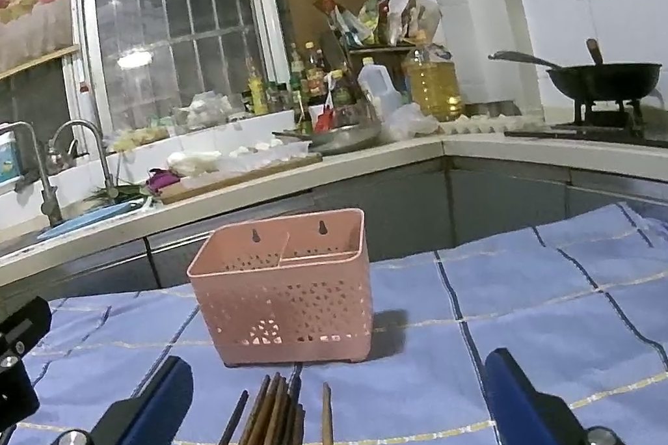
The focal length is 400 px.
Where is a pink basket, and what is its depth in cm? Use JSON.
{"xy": [283, 293], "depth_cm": 34.7}
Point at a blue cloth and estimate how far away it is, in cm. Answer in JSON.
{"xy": [561, 316], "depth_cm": 35.4}
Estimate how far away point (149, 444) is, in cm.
8.1
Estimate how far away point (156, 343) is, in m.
0.443
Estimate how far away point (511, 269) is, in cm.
47.5
